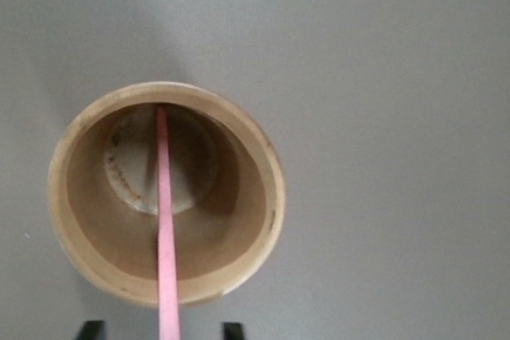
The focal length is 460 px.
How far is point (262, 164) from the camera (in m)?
0.159
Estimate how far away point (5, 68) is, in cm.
25.9
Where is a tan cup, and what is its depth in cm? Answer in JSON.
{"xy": [229, 182], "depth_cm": 23.6}
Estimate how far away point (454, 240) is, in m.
0.307
